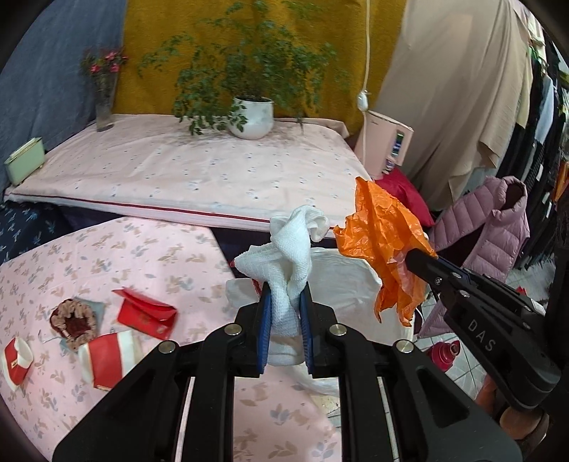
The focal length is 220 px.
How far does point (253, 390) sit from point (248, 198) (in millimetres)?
340

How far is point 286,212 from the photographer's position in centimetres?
41.4

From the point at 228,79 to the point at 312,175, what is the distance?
1.450ft

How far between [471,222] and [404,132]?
0.41m

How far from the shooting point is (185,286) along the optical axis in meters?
0.30

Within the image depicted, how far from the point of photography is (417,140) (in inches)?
34.04

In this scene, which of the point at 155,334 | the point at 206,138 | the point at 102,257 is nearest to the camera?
the point at 155,334

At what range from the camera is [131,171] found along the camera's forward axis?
439mm

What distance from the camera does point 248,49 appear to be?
482mm

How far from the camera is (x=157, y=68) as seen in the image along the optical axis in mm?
652

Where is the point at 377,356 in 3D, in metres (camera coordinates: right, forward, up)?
(0.034, 0.065, -0.046)

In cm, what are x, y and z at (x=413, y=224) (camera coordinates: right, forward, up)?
(9.7, 14.6, 0.5)

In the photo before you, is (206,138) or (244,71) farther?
(206,138)

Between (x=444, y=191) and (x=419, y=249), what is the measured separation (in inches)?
38.60

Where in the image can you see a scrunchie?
(73, 319)

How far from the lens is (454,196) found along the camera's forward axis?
0.78m

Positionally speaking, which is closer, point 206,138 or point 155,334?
point 155,334

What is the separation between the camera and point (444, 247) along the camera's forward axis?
678 mm
